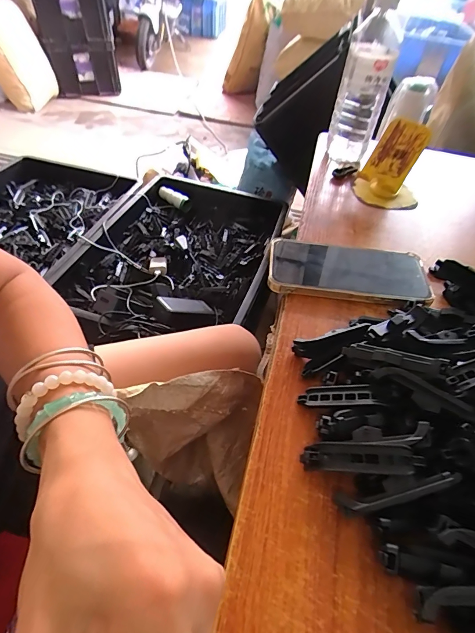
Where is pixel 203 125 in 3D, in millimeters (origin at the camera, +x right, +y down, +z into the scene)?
(-207, -1162, 2263)

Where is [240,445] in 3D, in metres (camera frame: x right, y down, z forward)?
(0.003, 0.130, 0.375)

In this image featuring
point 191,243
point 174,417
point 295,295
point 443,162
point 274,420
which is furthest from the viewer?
point 191,243

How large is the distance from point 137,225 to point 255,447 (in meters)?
0.86

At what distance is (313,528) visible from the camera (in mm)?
235

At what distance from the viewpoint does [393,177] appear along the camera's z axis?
0.51 metres

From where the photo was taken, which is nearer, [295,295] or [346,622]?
[346,622]

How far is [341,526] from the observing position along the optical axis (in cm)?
23.7

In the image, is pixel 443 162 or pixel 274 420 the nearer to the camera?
pixel 274 420

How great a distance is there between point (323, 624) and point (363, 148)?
2.002ft

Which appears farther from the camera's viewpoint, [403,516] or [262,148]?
[262,148]

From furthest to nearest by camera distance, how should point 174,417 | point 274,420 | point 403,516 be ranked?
point 174,417 → point 274,420 → point 403,516

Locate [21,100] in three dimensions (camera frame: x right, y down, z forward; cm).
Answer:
(-125.5, -125.9, 216.3)

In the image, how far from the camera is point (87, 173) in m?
1.14

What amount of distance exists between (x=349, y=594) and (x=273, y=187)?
1.05 metres

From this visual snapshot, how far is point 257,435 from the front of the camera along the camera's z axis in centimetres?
27.5

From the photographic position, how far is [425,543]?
226 mm

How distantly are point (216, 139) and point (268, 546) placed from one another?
2.25 meters

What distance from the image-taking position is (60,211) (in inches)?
40.27

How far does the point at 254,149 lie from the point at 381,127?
560mm

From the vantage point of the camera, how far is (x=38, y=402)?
0.21 m

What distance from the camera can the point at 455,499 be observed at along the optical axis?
230 millimetres

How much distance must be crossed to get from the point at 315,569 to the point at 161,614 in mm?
140
